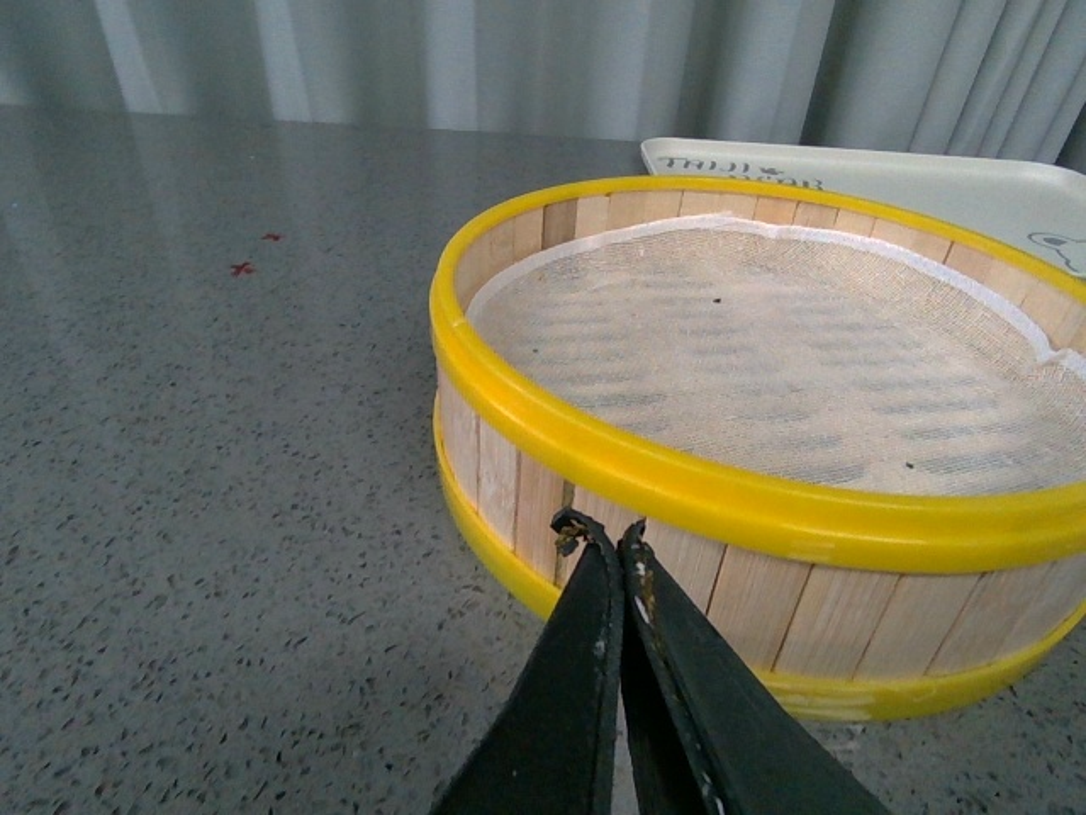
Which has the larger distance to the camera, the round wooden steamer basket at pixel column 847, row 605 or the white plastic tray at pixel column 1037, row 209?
The white plastic tray.
